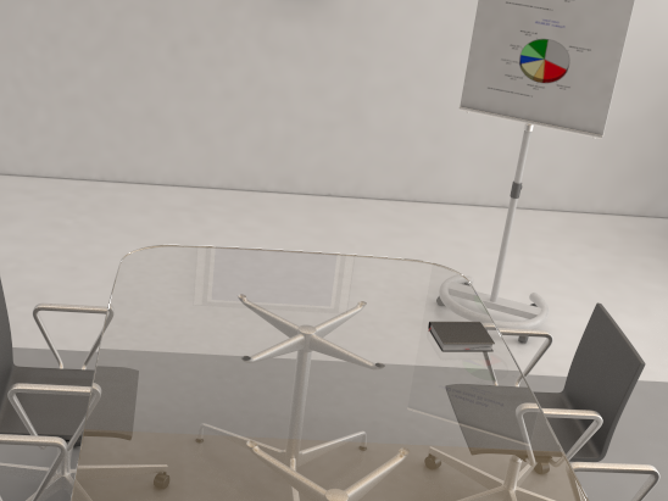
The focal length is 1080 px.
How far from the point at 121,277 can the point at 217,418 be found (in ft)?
3.09

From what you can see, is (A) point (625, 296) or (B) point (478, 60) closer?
(B) point (478, 60)

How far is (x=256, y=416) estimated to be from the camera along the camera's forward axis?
10.2 ft

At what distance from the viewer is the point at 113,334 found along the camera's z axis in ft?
11.3

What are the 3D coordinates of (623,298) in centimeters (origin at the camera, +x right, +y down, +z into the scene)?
(155, 26, 592)

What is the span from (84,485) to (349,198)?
4.26m

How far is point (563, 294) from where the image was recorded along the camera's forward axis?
5.87 m

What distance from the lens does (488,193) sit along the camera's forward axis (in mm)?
6919

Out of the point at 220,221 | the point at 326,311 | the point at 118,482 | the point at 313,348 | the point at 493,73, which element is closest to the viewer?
the point at 118,482

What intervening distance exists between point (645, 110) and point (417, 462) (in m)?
4.40

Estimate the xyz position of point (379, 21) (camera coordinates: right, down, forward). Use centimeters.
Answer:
(26, -134, 638)

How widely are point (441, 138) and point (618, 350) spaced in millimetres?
3222

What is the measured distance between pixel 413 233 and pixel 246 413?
342 cm

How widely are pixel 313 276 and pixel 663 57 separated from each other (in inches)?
141

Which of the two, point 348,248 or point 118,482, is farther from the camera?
point 348,248

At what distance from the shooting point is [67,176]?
6.56 m

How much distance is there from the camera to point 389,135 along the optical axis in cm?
668

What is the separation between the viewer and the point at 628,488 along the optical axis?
428 cm

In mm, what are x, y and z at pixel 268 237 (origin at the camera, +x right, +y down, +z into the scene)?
(-371, -75, 6113)

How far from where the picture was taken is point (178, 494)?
8.97 ft

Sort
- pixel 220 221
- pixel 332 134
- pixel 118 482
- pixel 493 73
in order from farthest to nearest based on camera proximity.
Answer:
pixel 332 134
pixel 220 221
pixel 493 73
pixel 118 482

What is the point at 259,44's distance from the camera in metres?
6.36

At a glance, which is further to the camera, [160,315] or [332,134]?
[332,134]
